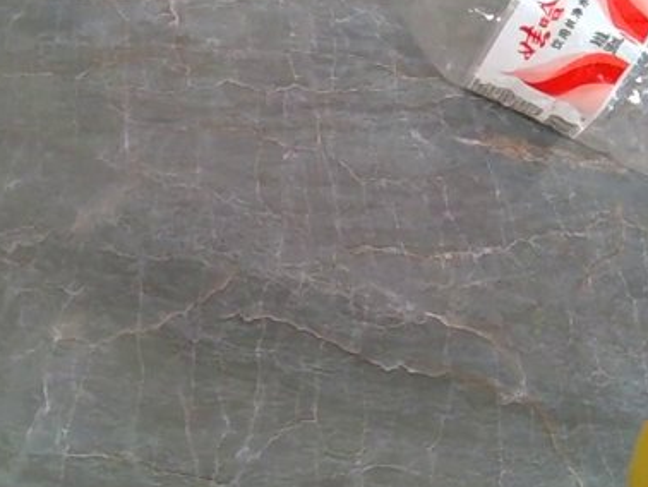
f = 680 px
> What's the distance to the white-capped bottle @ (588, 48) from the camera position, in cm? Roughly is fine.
24 cm.
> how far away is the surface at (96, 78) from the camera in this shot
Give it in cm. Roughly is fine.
26 cm.
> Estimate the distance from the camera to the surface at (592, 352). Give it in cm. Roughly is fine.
25 cm.
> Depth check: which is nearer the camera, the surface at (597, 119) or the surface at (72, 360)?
The surface at (72, 360).
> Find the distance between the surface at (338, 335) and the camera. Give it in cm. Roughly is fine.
23 cm.
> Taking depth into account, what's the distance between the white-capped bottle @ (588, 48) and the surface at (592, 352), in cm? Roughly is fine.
11 cm.
